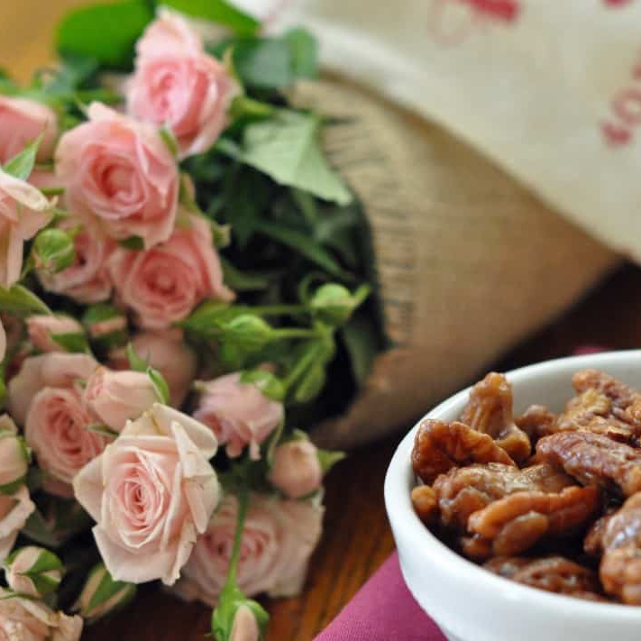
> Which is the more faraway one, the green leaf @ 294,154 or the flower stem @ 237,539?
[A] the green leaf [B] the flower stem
[A]
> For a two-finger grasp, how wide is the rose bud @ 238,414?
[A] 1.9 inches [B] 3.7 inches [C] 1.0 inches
[C]
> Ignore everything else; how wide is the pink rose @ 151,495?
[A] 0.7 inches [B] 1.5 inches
[B]
